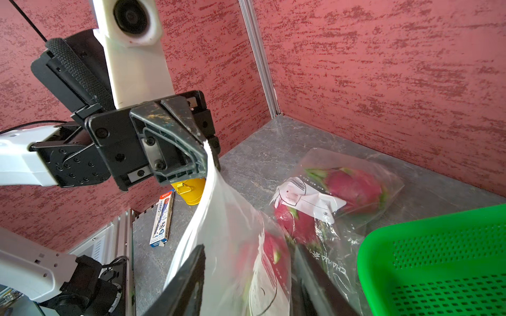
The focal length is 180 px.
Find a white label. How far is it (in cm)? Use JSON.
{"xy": [296, 194], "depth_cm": 37.3}
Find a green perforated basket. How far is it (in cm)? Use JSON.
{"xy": [433, 263], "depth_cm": 28.1}
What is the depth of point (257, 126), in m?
0.86
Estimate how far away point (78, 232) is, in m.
0.63
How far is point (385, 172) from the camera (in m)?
0.35
